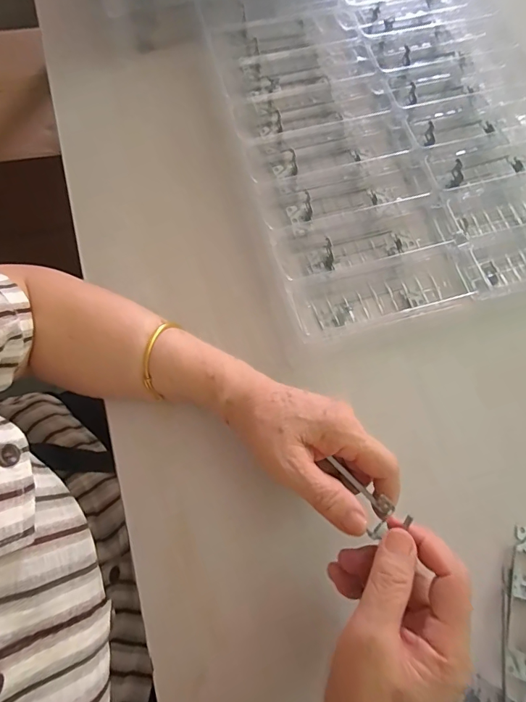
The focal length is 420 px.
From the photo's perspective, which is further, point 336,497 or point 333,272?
point 333,272

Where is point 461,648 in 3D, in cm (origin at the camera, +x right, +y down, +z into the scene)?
(11.0, 16.5, 25.4)

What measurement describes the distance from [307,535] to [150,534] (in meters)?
0.127

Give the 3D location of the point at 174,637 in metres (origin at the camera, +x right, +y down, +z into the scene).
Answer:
(-0.069, 0.218, 0.339)

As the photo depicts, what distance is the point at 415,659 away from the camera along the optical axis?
0.841 feet

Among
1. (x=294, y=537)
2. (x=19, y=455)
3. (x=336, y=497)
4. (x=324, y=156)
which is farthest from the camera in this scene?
(x=324, y=156)

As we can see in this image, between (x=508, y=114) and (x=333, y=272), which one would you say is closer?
(x=333, y=272)

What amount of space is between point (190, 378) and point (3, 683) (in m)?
0.199

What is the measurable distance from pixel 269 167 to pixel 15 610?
412 mm

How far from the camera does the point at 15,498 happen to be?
23.3 centimetres

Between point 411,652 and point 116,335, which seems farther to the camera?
point 116,335

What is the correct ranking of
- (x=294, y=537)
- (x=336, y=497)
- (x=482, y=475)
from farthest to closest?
(x=482, y=475) > (x=294, y=537) > (x=336, y=497)

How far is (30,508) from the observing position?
0.771 ft

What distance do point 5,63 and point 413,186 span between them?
0.918m

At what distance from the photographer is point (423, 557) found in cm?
28.3

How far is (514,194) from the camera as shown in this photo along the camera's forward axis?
17.01 inches

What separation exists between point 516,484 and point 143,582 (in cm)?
32.5

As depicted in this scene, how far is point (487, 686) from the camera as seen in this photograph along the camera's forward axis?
1.103 feet

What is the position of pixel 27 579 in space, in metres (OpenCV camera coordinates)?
(-0.126, 0.121, 0.230)

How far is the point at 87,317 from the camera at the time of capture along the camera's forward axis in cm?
34.6

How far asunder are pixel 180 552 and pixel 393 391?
0.232 m

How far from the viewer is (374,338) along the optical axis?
1.300 ft

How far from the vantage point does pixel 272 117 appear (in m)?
0.446
